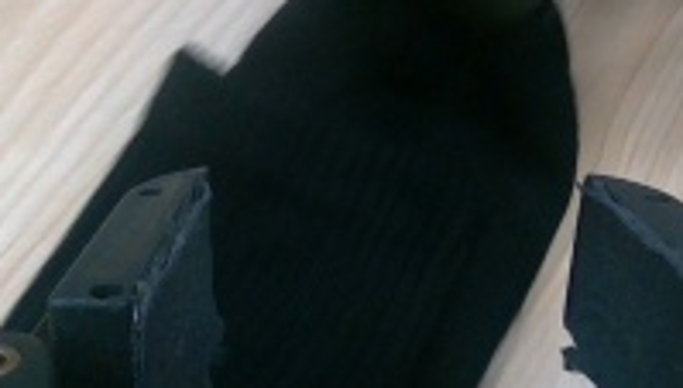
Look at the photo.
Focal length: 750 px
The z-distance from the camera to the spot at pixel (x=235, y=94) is 7 in.
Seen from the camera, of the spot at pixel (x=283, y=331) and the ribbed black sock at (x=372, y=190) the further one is the ribbed black sock at (x=372, y=190).
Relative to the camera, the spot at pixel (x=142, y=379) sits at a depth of 3 in.
